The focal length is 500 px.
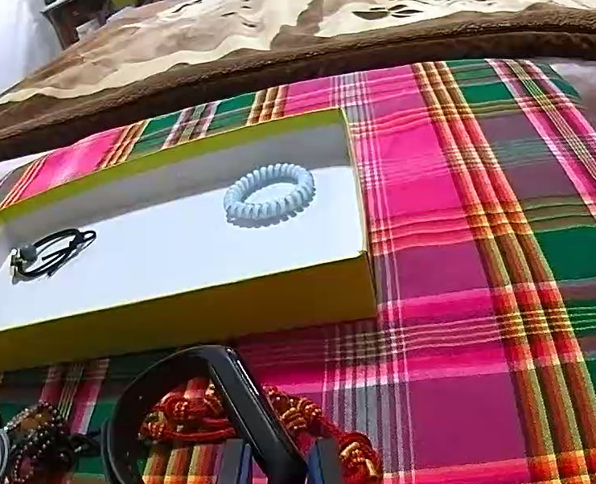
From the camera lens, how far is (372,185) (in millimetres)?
284

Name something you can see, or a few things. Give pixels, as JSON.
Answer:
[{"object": "black band", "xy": [199, 428]}]

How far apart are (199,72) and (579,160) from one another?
476 mm

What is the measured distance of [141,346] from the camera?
0.216 m

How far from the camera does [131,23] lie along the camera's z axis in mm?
1423

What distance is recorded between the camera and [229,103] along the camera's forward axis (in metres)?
0.447

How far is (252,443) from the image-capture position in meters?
0.118

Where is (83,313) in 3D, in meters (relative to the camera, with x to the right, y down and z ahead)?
(-0.094, 0.029, 0.201)

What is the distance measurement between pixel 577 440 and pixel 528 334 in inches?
1.95

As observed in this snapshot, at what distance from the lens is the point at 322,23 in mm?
911

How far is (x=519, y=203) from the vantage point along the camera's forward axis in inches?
9.41

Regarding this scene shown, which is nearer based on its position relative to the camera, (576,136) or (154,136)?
(576,136)

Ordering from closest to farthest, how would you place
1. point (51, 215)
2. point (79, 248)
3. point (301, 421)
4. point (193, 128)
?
1. point (301, 421)
2. point (79, 248)
3. point (51, 215)
4. point (193, 128)

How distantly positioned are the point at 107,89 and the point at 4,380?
2.350 feet

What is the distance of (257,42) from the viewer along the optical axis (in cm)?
82.9

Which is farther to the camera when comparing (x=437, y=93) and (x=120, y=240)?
(x=437, y=93)

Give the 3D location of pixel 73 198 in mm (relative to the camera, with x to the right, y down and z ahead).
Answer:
(-163, -37, 339)

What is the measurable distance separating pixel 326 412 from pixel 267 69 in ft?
1.579
